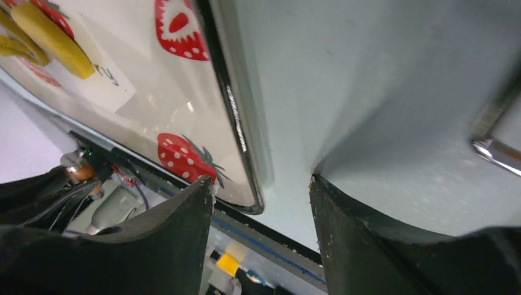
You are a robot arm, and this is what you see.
Operator: What's the spacing between the jaw tips and the yellow dough at (x=37, y=24) in centimeters? Roughly is fine.
Robot: 17 cm
